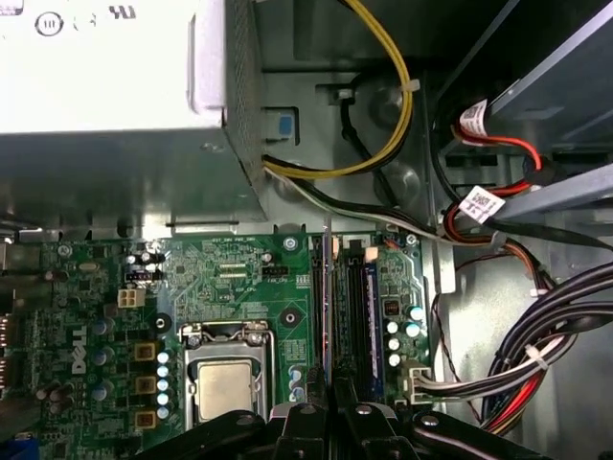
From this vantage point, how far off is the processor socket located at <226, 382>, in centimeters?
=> ~21 centimeters
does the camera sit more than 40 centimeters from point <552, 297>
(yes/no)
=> no
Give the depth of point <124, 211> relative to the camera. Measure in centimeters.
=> ~19 centimeters
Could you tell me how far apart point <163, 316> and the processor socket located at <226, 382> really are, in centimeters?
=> ~5 centimeters
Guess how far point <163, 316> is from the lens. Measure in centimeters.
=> ~22 centimeters
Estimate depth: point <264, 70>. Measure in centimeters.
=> ~25 centimeters
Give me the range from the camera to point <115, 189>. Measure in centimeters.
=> ~14 centimeters
